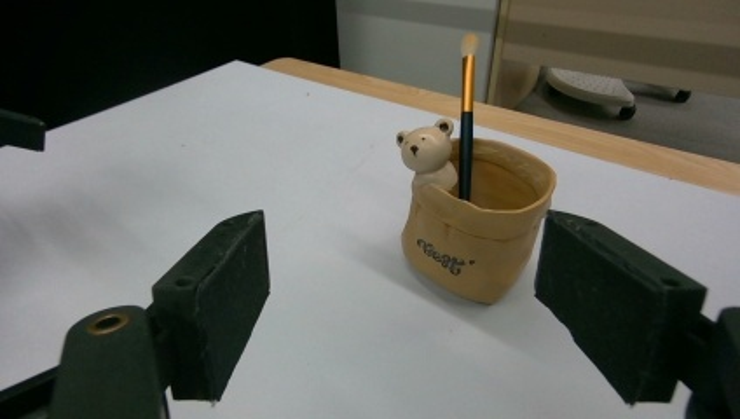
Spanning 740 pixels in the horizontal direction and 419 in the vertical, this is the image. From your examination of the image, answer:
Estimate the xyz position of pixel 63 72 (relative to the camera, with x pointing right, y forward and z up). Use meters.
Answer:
(-0.750, 0.923, 0.335)

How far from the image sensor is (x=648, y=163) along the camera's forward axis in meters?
0.375

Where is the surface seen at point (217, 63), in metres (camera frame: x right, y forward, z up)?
(-0.495, 1.230, 0.473)

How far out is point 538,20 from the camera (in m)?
1.264

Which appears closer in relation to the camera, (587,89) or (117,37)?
(117,37)

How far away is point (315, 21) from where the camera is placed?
1.478 m

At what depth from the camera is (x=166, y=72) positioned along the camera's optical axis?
1114 millimetres

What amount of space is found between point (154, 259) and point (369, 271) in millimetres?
162

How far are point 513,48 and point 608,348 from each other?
1.499m

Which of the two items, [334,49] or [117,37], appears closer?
[117,37]

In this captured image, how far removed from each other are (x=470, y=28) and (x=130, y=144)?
1293 millimetres

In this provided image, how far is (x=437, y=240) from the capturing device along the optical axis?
0.720 feet

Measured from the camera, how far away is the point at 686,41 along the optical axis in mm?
1072

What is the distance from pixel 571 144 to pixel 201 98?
1.530ft

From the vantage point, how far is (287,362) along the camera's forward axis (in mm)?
214

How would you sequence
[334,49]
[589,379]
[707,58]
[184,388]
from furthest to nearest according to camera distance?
[334,49]
[707,58]
[589,379]
[184,388]

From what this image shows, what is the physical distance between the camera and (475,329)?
0.733 ft

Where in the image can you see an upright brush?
(468,112)
